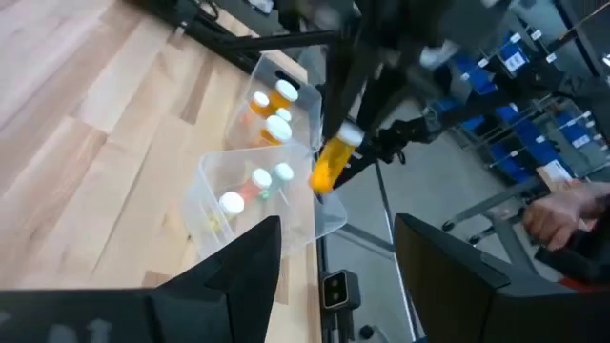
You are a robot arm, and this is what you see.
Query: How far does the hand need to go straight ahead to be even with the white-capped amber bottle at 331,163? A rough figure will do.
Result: 16 cm.
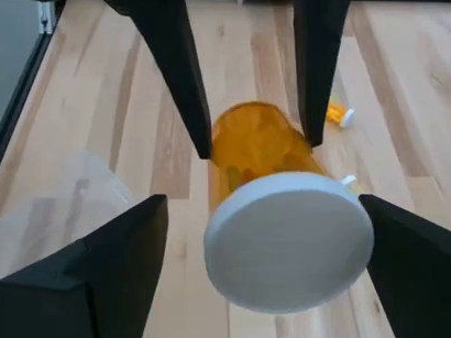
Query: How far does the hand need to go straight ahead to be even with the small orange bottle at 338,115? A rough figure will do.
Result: 37 cm.
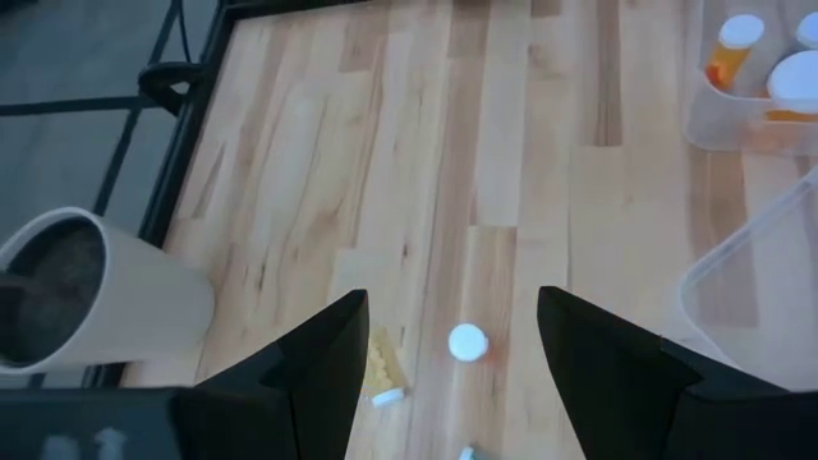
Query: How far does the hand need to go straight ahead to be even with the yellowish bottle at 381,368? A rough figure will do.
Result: 21 cm.
